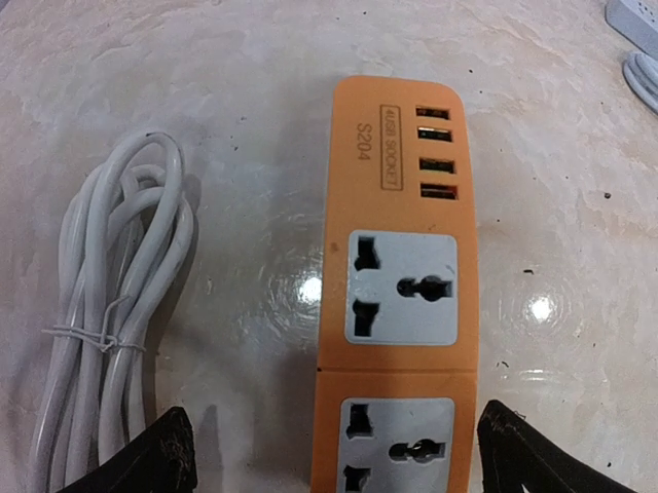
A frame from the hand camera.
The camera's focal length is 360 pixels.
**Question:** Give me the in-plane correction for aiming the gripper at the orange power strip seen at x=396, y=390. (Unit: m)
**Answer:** right 0.018 and up 0.007

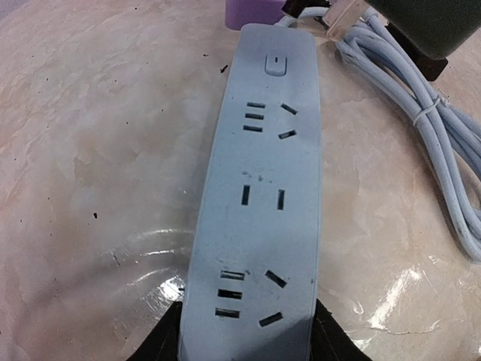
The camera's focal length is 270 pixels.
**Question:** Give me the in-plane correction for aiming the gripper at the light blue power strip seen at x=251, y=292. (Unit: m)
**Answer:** right 0.002 and up 0.019

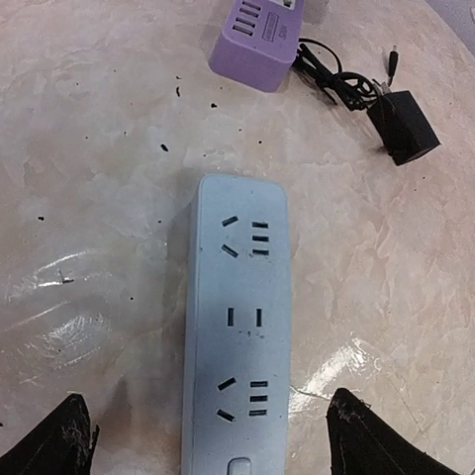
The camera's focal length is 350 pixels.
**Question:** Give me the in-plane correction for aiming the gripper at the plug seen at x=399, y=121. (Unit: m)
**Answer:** right 0.136 and up 0.069

